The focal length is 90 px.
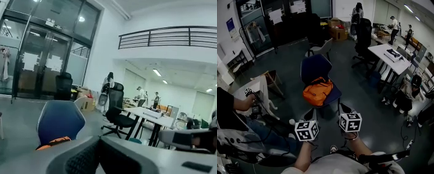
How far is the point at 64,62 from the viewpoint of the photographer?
3.238m

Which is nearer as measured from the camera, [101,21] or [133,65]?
[101,21]

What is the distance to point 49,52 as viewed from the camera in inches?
109.74

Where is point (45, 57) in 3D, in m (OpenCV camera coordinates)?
(-2.154, -1.060, 2.715)

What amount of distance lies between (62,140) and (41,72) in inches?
115.21

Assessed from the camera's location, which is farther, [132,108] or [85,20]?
[85,20]

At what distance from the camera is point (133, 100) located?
256.20 inches

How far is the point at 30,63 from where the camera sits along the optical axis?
7.915 feet

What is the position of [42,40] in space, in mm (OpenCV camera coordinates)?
(-2211, -1622, 2532)

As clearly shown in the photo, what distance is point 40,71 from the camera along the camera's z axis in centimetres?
267.2

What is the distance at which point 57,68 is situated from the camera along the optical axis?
10.112ft

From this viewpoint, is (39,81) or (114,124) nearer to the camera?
(114,124)

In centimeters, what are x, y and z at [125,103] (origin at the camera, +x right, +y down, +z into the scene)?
(110.9, 103.8, 590.0)

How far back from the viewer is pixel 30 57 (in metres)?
2.375

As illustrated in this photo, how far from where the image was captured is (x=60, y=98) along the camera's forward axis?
209.3 cm

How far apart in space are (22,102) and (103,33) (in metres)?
4.126

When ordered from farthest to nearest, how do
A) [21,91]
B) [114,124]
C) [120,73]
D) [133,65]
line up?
[133,65] → [120,73] → [21,91] → [114,124]

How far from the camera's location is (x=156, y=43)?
10.765 feet

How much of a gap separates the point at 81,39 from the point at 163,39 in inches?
125.90

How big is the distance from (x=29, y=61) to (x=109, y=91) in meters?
2.790

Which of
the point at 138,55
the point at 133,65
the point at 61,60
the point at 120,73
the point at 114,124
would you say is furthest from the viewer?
the point at 133,65

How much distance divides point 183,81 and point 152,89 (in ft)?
7.400

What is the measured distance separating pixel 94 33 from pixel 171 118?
4.231 m
